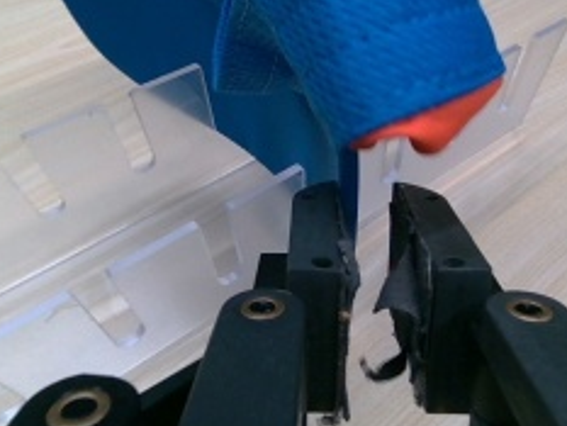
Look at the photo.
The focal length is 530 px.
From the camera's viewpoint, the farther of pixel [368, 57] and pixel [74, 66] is pixel [74, 66].
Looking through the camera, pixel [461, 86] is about 8.8 centimeters away.
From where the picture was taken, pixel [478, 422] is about 7.5 centimeters away.
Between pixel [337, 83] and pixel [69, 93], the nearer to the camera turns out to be pixel [337, 83].
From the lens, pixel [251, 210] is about 16.9 centimeters away.
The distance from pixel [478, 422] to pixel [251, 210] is 10.6 centimeters.
